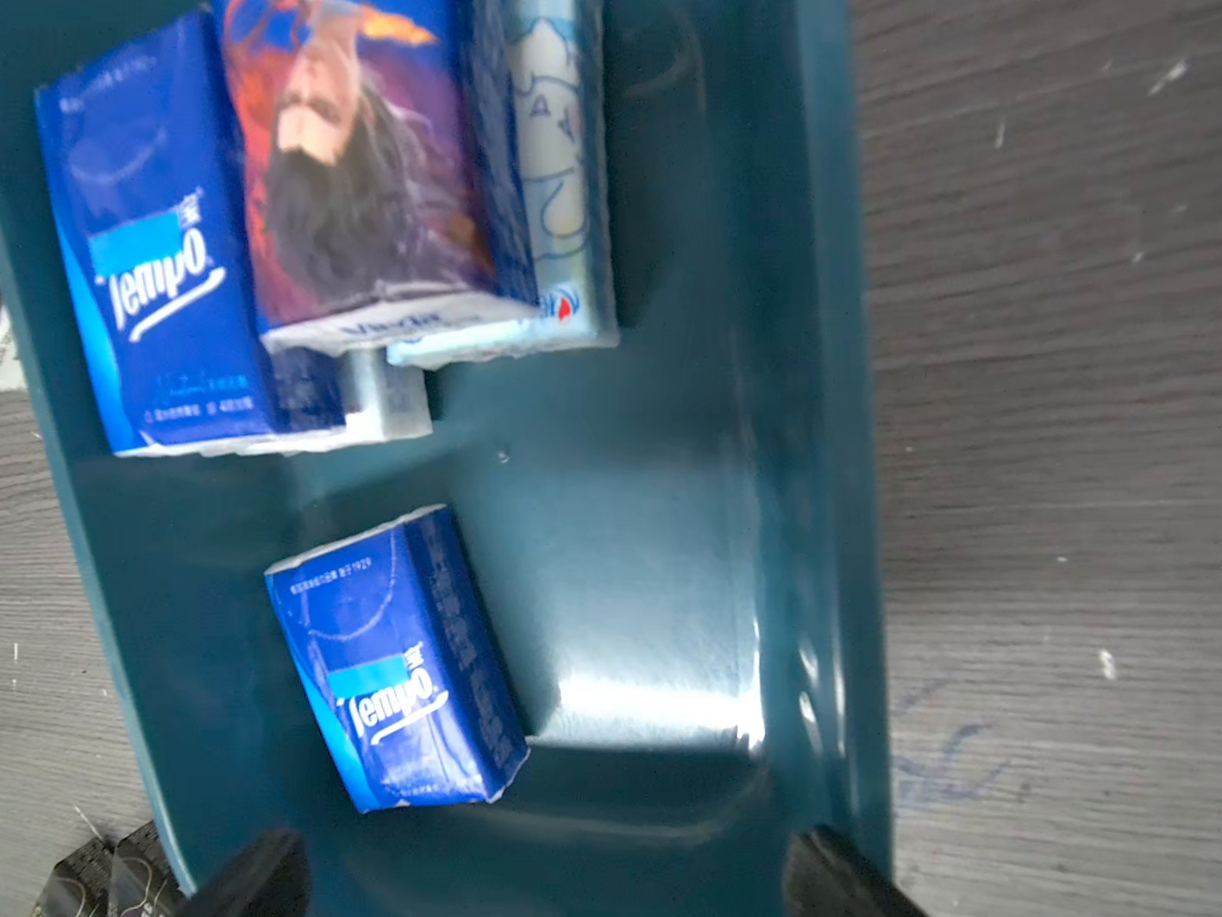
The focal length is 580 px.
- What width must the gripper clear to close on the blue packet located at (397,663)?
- 53 mm
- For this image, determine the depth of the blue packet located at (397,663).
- 153 mm
